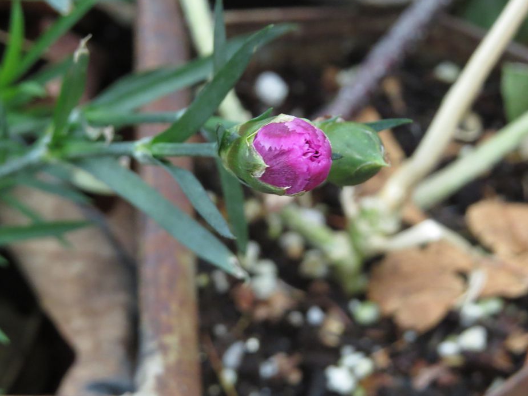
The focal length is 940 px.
### Grasp planning: width of the green stem seen at (133, 149) in centimeters?
My estimate is 0.3 centimetres.

### Grasp planning: width of the unopened flower bud seen at (277, 154) in centimeters?
My estimate is 1.3 centimetres.

### Grasp planning: width of the narrow green leaf seen at (162, 212) in centimeters?
My estimate is 0.5 centimetres.

### Sanity check: how long is the unopened flower bud seen at (277, 154) really in centimeters?
Maybe 1.9 centimetres.

### What's the camera depth reading for the green stem seen at (133, 149) in centimeters?
About 19.1 centimetres.

### What's the range from the camera to the green foliage seen at (218, 87) in centimeters?
That's 18.0 centimetres.

### For the unopened flower bud seen at (277, 154) and the narrow green leaf seen at (162, 212), which is farther from the camera?
The narrow green leaf, I'd say.

